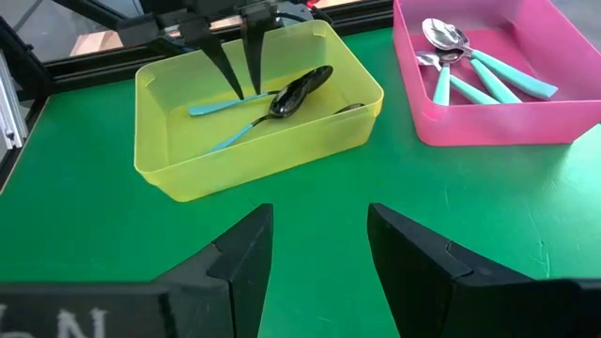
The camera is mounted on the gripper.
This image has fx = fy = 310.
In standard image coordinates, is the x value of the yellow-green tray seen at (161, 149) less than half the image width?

yes

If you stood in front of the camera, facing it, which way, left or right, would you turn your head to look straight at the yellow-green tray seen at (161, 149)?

right

